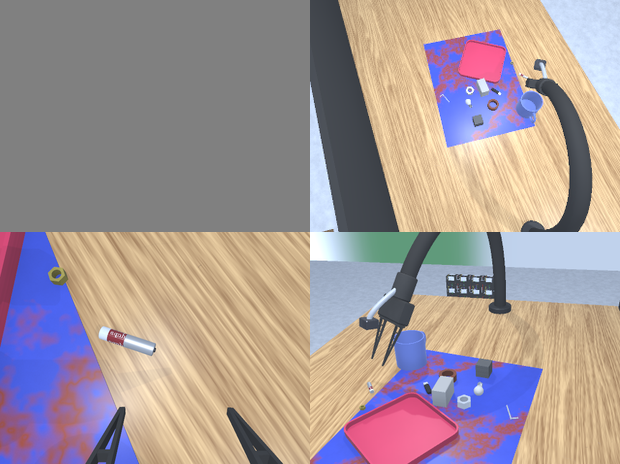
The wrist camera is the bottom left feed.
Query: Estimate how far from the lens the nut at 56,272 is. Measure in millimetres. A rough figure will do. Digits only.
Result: 173
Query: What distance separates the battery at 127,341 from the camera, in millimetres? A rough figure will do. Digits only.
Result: 153
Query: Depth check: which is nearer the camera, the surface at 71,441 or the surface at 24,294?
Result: surface at 71,441
